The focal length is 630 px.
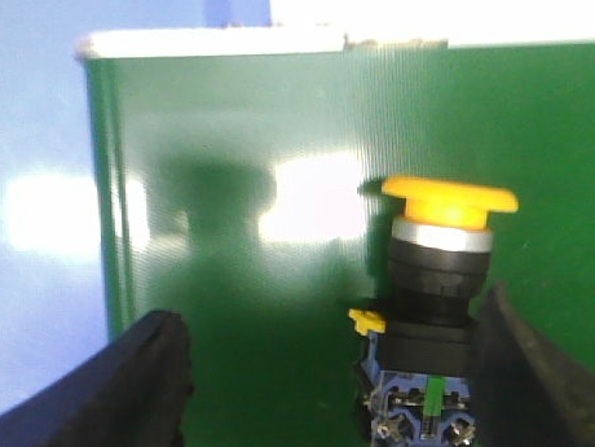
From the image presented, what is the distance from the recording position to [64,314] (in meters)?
0.252

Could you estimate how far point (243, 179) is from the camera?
192mm

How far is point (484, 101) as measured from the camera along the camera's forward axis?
0.198 metres

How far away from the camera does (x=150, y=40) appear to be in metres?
0.185

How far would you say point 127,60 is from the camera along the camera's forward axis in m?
0.185

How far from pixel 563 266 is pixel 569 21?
119 millimetres

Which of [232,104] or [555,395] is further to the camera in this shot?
[232,104]

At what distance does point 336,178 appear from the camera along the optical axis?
0.195 m

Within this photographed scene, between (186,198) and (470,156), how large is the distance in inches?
3.51

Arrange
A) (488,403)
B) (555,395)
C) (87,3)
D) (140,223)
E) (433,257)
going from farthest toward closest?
(87,3) > (140,223) > (433,257) > (488,403) > (555,395)

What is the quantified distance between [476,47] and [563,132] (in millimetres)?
40

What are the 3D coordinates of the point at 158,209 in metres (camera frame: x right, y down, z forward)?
(-0.041, -0.004, 0.190)

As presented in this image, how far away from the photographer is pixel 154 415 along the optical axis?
106 mm

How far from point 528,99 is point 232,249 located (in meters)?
0.105

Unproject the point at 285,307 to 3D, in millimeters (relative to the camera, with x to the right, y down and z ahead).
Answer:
(-4, 26, 195)

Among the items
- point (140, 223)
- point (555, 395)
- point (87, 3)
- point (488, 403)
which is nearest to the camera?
point (555, 395)

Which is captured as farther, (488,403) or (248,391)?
(248,391)

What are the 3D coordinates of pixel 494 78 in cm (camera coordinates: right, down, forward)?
(6.3, -4.6, 19.7)

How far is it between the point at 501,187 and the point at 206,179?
9.3 cm

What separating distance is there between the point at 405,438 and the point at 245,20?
0.163m

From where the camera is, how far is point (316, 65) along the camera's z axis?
0.191 meters

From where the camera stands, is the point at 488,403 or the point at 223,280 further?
the point at 223,280

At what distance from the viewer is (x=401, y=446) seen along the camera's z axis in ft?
0.594
